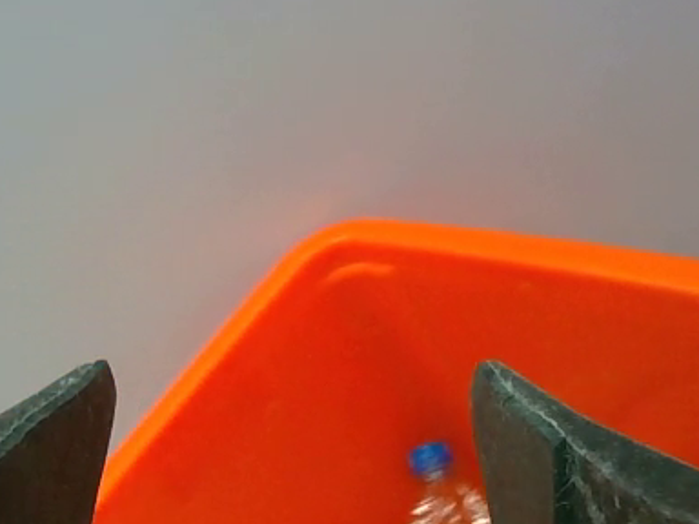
Input: The spot at (344, 286) is how far from the camera, in mm? Leave out the unit.
Output: 439
Input: Tell me the distance from the viewpoint to the spot at (221, 448). Report lengths in mm. Leave out the unit.
Output: 399
Input: I'm wondering how far the spot at (221, 448) is from the spot at (408, 33). Report lengths in mm. Leave out the unit.
Output: 257
Input: Please report the distance between the lens and the spot at (110, 48). Report lengths in mm. Leave out the unit.
Output: 371
Input: More than 200 mm between the camera and the spot at (71, 468)? (Y/N)
Output: N
Input: Which would the camera see as farther away: the spot at (656, 333) or the spot at (186, 166)?
Output: spot at (186, 166)
